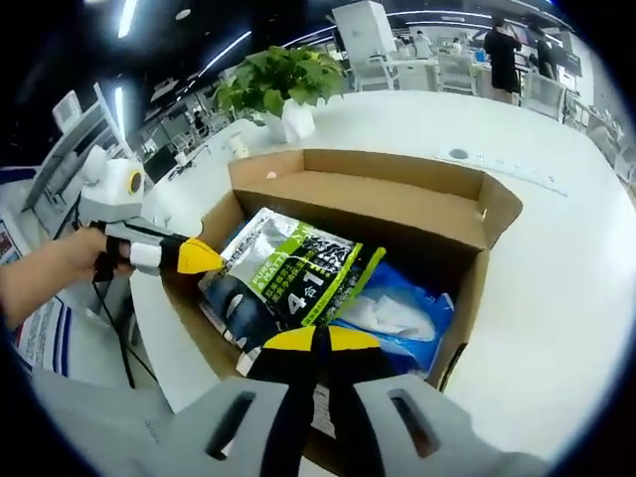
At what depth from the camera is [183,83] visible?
3981 mm

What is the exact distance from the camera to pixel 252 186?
10.53 inches

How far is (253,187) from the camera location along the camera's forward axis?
0.258 m

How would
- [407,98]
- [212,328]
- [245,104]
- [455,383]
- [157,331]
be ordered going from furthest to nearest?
[407,98]
[245,104]
[157,331]
[212,328]
[455,383]

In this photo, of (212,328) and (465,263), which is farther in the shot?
(212,328)

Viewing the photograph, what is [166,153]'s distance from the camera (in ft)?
6.198

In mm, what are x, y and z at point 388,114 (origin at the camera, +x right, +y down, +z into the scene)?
(207, -360, 525)

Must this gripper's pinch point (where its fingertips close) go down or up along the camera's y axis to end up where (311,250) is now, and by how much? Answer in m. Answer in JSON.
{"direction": "up", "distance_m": 0.043}

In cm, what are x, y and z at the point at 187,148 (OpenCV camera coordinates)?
(-348.4, -230.6, 441.1)

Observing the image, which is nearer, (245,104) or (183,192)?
(245,104)

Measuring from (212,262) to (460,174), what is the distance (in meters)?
0.303

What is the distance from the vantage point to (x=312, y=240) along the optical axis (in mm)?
179

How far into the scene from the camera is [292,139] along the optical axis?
0.577 metres

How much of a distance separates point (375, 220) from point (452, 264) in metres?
0.067

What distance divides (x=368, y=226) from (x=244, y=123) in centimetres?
134.1

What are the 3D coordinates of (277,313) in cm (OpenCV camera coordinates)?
(-3.1, 5.9, 14.7)

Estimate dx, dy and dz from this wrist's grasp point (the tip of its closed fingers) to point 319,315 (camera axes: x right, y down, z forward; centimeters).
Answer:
(-1.1, 0.0, 0.9)

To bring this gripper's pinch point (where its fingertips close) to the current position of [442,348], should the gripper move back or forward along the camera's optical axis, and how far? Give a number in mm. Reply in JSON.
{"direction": "back", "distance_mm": 30}

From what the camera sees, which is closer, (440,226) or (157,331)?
(440,226)

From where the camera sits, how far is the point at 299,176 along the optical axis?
0.320 meters

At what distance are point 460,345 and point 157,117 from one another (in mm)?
7342

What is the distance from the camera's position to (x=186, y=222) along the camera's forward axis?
1.541ft

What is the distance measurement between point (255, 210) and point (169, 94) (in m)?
7.103

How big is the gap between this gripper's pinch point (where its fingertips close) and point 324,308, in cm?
1.4

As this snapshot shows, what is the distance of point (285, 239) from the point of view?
0.621ft

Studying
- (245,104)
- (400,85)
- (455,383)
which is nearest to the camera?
(455,383)

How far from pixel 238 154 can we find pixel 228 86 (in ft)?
0.765
